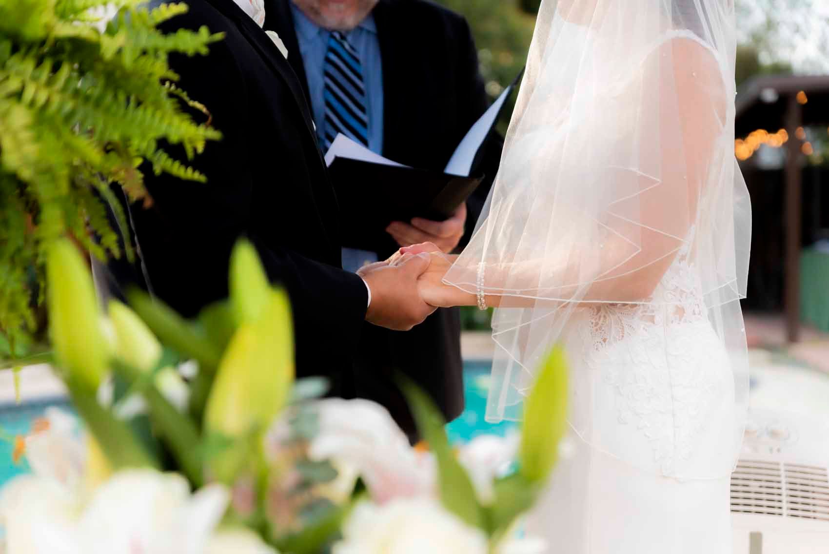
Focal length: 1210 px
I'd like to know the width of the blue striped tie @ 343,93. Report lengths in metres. 0.08
